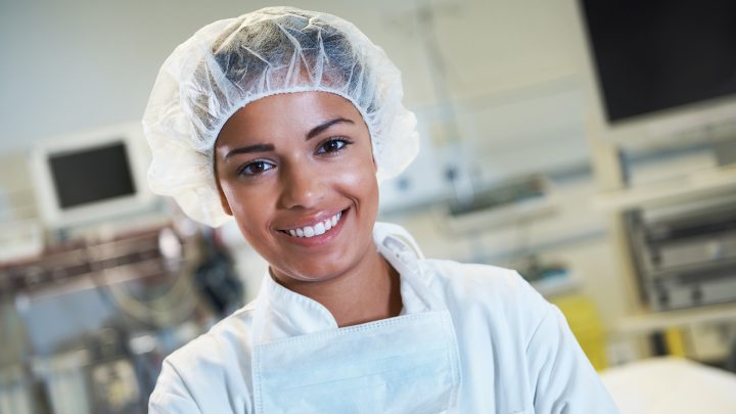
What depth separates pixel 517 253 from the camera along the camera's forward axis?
331 centimetres

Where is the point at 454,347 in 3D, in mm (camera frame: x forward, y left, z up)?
(1031, -115, -187)

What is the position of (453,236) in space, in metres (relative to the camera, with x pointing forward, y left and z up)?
(3.30, -0.36, -0.13)

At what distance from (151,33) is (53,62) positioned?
44 centimetres

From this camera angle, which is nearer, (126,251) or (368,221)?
(368,221)

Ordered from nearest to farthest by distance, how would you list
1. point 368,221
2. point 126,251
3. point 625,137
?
point 368,221, point 625,137, point 126,251

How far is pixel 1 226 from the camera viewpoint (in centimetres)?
318

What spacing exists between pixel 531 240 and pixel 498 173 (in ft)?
1.05

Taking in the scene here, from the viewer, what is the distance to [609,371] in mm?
1795

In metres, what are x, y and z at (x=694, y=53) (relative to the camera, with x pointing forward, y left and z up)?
(2.12, -0.90, 0.42)

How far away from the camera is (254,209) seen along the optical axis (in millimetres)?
949

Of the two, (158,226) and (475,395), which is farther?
(158,226)

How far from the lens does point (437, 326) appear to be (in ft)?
3.38

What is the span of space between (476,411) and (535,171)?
234cm

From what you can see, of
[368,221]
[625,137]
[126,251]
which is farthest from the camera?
[126,251]

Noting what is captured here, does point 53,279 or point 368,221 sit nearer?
point 368,221

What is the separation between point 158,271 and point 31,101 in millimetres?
949

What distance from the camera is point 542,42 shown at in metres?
3.27

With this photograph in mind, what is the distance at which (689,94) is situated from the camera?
2.16 metres

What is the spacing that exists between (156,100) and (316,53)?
0.23 metres

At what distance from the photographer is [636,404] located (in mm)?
1529

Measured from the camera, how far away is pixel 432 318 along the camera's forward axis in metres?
1.03

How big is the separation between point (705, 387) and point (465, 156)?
1.87 metres
